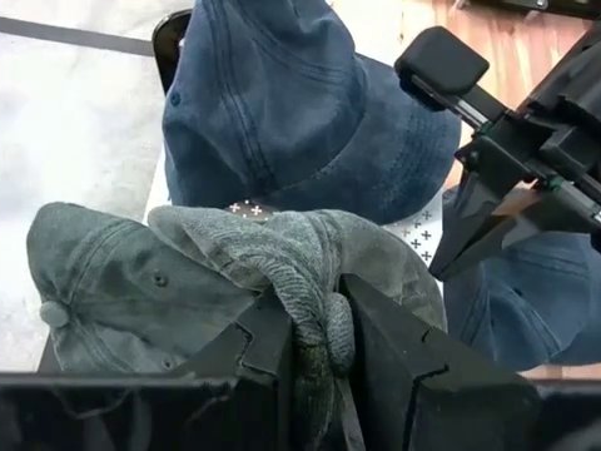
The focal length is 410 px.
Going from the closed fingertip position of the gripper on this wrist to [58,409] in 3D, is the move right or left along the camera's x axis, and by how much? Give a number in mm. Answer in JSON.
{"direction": "left", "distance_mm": 27}

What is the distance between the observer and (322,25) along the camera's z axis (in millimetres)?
274

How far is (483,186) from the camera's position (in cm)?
22.1

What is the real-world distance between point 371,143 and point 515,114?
93 mm

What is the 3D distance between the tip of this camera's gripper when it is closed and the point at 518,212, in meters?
0.153

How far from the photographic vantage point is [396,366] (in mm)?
67

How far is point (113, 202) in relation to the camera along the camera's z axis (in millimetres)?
1322

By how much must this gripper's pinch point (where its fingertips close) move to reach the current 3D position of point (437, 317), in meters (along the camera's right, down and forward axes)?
(0.045, 0.014, 0.041)

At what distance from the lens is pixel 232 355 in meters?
0.064

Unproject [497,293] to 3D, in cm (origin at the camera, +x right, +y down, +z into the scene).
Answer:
(17.7, 6.2, 37.0)

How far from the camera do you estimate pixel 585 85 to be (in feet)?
0.589

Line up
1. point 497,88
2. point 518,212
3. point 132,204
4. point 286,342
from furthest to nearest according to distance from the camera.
point 132,204 > point 497,88 > point 518,212 > point 286,342

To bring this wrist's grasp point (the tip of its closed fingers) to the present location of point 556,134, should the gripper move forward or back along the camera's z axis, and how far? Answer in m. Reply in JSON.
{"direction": "forward", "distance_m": 0.092}

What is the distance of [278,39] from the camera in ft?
0.853

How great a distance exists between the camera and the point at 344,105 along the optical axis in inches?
10.45

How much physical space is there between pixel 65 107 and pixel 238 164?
4.871 feet

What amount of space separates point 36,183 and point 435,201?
1.402 m

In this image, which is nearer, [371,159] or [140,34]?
[371,159]

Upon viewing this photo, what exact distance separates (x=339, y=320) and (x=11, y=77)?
5.949 ft

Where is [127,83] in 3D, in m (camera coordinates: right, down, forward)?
(-0.650, -0.532, 1.493)

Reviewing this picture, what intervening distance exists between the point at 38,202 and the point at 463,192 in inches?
55.95

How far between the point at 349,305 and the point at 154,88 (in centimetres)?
160.5

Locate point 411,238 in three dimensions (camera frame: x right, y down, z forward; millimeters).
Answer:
(81, 10, 302)

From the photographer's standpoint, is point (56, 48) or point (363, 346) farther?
point (56, 48)

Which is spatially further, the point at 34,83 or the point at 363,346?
the point at 34,83

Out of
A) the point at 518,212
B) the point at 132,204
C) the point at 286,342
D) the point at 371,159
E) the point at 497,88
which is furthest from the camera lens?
the point at 132,204

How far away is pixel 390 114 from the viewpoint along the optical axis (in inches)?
11.38
